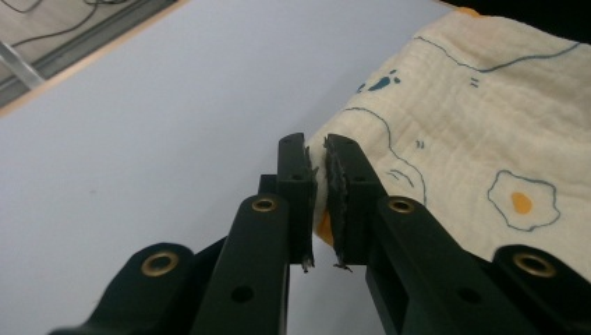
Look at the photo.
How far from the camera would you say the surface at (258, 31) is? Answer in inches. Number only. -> 12.1
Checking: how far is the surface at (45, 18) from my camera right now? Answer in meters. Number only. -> 1.464
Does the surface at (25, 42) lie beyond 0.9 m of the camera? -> yes
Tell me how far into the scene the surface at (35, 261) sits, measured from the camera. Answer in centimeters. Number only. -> 19.5
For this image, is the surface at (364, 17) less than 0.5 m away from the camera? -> yes
